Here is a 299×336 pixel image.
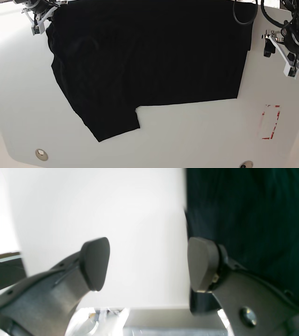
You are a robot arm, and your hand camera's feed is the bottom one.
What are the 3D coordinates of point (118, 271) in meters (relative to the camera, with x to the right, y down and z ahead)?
(-0.064, 0.034, 0.244)

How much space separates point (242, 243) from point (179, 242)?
9.1 cm

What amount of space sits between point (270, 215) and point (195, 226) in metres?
0.114

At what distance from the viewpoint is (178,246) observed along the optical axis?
0.217 metres

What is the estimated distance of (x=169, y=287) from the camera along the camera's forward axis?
0.755 ft

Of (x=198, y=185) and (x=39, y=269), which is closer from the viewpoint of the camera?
(x=198, y=185)

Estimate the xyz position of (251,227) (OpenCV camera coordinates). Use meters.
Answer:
(0.157, -0.041, 0.199)

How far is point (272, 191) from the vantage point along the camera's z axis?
0.608 ft

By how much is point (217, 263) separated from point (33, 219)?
13.57 inches

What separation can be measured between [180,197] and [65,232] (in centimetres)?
22.8

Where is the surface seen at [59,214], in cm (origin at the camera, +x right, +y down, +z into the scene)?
(-18.1, -7.6, 24.6)

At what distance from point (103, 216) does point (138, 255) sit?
9.5 cm

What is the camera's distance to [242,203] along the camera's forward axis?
195mm

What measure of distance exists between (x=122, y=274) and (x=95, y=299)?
0.281 feet

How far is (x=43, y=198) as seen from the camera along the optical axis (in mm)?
246

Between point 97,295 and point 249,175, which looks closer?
point 249,175

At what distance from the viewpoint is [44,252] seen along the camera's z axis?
269 mm

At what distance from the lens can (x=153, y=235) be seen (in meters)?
0.221

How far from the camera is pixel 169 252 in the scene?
221 mm

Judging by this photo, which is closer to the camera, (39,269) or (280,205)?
(280,205)

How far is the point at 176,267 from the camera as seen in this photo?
0.223 metres
